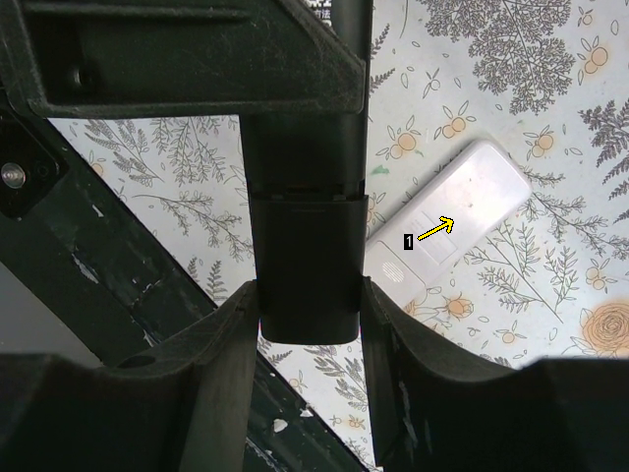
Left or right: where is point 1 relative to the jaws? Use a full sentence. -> Relative to my fingers, point 1 is on my right.
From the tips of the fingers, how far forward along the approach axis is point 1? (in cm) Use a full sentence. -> The remaining forward travel before the fingers are even with point 1 is 10.0 cm.
